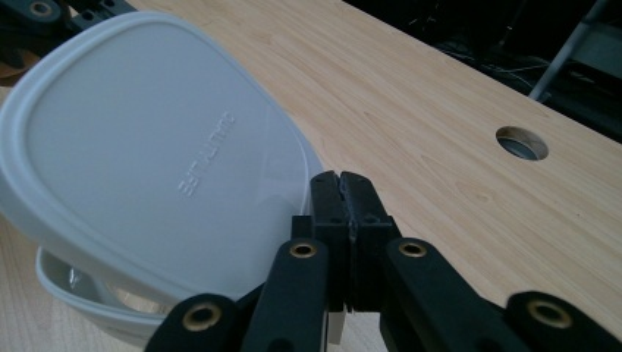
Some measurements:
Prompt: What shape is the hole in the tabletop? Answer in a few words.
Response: Round, like a circle

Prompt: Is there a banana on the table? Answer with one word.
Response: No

Prompt: depth of the spot at 386,321
Response: about 2.9 inches

Prompt: Estimate depth: the spot at 327,69.
Response: about 15.1 inches

Prompt: Could you estimate how far the spot at 553,209 is from the camera?
Response: about 10.4 inches

Prompt: What's the distance from my viewpoint to the lid located at 147,147?
Response: about 3.1 inches

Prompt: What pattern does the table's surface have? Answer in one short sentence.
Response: The table has a light wood-grain pattern.

